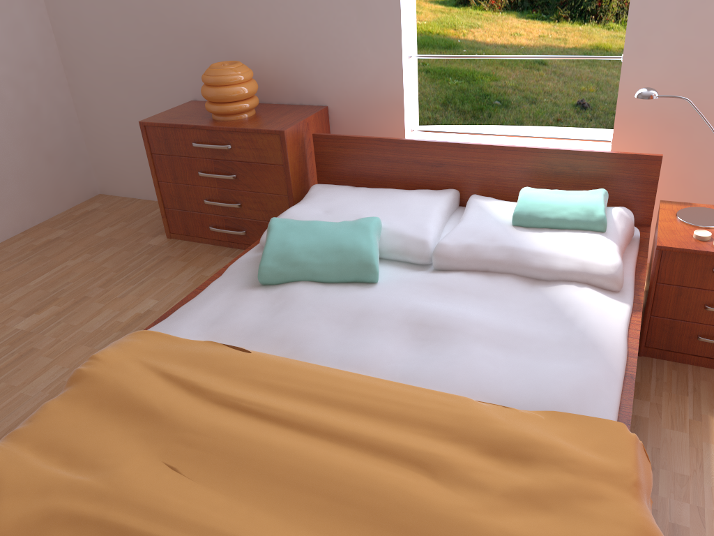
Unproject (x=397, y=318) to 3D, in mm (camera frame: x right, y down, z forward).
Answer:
(122, 151, 1849)

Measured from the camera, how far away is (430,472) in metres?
1.30

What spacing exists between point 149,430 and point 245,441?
0.85ft

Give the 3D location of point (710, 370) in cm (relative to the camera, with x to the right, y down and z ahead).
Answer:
(116, 33, 203)

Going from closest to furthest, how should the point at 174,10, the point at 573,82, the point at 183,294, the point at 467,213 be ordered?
the point at 467,213, the point at 183,294, the point at 174,10, the point at 573,82

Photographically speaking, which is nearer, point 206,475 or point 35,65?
point 206,475

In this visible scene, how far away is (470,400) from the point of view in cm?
148

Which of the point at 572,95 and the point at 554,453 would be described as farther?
the point at 572,95

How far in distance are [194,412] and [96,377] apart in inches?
13.2

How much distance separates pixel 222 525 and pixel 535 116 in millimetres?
4101

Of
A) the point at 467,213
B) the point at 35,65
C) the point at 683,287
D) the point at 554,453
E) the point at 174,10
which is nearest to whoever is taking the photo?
the point at 554,453

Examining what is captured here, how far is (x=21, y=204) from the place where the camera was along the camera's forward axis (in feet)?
11.3

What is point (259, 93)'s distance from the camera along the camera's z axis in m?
3.09

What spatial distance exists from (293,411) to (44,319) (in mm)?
1627

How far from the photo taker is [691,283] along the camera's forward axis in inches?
76.1

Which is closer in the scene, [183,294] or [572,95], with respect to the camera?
[183,294]

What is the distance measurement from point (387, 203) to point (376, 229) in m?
0.29

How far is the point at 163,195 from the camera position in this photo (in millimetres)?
3129

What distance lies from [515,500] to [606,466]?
0.21 m

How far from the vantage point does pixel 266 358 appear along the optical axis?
1686mm

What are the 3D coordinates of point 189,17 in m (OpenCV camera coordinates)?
(-0.83, -1.24, 3.06)

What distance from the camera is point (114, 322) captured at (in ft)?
8.39

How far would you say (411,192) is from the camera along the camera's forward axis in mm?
2536
